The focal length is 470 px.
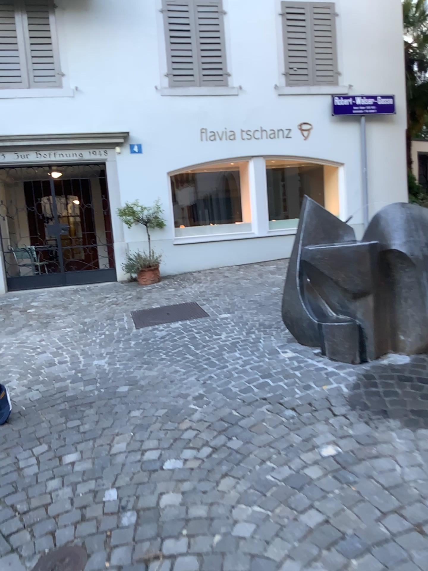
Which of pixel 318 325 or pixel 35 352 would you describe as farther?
pixel 35 352

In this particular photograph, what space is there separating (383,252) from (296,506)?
198 centimetres

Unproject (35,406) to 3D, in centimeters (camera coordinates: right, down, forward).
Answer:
(-126, 90, 335)

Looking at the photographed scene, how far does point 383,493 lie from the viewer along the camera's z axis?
196cm

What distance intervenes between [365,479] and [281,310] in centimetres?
196

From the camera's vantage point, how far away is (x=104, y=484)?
2.33 m

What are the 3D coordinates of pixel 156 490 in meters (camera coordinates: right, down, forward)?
(-0.27, 0.99, 2.21)

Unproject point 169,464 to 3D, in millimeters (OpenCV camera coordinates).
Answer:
(-223, 943, 2412)

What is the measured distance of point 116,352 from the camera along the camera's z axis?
4293mm

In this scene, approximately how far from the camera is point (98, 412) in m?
3.13

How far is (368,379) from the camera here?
2939 millimetres

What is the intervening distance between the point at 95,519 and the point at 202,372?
1.59m

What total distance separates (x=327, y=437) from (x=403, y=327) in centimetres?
124

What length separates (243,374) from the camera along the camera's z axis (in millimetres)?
3395

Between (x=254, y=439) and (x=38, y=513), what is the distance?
1103 millimetres

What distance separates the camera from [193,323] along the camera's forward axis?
4.93m

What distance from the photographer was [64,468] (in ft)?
8.28

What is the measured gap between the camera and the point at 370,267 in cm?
327

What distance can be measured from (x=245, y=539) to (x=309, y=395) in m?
1.23
